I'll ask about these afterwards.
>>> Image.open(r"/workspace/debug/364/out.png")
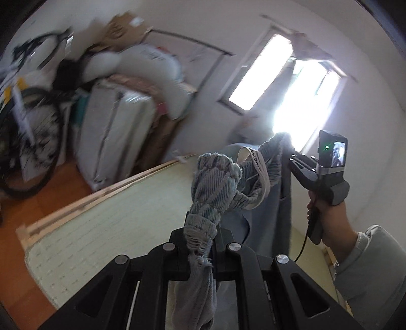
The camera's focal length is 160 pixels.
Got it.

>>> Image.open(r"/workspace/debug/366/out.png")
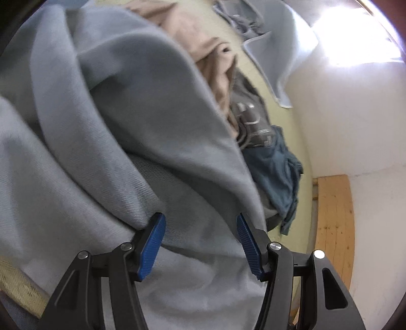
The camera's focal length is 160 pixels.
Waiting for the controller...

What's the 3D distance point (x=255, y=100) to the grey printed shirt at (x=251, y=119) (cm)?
7.0 centimetres.
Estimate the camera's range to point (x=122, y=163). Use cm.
8.4 centimetres.
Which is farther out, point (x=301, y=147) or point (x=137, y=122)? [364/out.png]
Point (x=301, y=147).
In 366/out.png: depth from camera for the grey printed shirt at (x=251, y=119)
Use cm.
22.1 centimetres.
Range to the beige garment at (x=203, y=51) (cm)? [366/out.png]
11.8 centimetres.
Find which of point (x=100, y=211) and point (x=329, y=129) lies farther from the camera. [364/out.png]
Point (x=329, y=129).
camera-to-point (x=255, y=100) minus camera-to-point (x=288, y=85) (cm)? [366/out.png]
-69.0 centimetres.
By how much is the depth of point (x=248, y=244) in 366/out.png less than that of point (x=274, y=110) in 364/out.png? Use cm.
105.6 centimetres.
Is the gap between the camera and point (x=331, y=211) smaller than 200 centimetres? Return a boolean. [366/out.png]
True
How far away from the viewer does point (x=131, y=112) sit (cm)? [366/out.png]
9.1 centimetres.
